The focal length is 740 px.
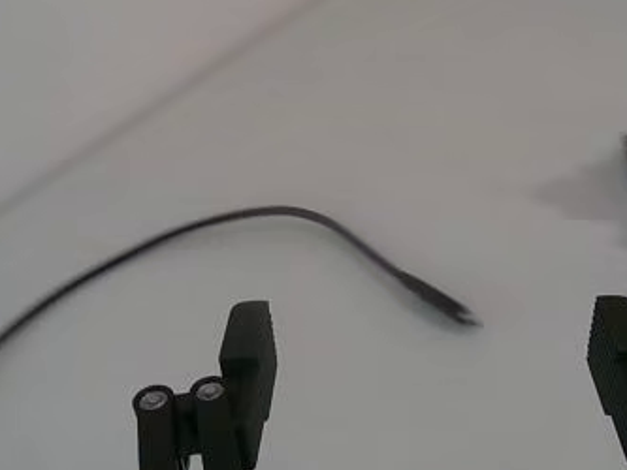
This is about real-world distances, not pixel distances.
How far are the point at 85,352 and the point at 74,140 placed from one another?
178 mm

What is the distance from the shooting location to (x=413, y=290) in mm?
352

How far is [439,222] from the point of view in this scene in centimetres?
38.2

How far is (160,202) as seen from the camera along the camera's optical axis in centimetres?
45.9

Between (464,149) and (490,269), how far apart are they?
0.342ft

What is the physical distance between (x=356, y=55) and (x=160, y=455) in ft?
1.504

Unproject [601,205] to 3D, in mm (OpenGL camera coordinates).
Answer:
(146, 15, -361)

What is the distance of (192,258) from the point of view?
416 millimetres

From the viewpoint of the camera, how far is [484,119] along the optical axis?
44.8 cm

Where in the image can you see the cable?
(183,230)

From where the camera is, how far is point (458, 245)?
0.365 m

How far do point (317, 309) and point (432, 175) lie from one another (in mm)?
108

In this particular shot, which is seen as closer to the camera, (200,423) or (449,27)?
(200,423)

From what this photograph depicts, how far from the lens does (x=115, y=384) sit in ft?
1.170

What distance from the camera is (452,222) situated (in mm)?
379

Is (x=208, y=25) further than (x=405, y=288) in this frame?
Yes

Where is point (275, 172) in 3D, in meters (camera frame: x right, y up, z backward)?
(-0.022, 0.038, -0.457)

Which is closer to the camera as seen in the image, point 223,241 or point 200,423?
point 200,423
